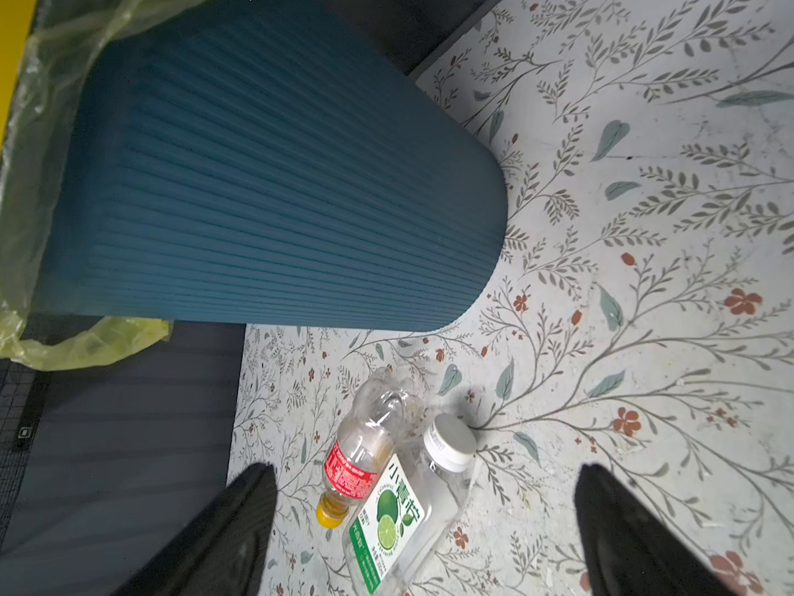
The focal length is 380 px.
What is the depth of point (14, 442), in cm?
46.2
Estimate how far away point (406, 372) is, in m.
0.390
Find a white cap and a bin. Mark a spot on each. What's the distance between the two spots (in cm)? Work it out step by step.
White cap: pixel (447, 437), depth: about 28.8 cm
Bin: pixel (275, 189), depth: about 19.5 cm
Gap across the image: about 18.4 cm
Depth gap = 28.8 - 19.5 = 9.3 cm
Straight-line distance = sqrt(gap across the image^2 + depth gap^2) = sqrt(18.4^2 + 9.3^2) = 20.6 cm
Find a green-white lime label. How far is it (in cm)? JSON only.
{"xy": [391, 513], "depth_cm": 30.5}
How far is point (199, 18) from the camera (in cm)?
15.6
